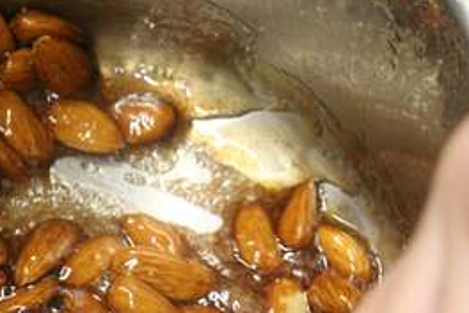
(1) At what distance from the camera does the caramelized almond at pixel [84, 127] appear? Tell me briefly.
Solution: Roughly 18.3 inches from the viewpoint.
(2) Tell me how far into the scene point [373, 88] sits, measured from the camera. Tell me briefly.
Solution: Maybe 17.4 inches.
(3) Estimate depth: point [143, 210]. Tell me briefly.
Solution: Estimated at 18.3 inches.
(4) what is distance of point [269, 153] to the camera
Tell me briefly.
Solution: Depth: 18.6 inches.
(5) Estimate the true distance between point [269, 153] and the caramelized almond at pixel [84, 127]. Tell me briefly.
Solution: 1.9 inches
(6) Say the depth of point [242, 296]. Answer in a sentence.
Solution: It's 17.5 inches away.
